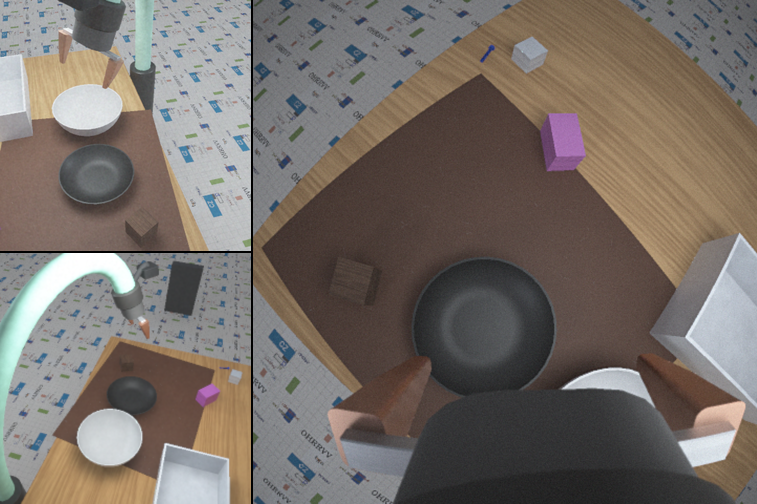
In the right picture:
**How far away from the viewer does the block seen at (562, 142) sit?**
17.1 in.

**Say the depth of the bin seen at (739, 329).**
19.0 in.

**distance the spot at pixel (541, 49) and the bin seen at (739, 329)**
22.2 in.

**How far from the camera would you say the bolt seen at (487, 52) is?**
19.4 in.

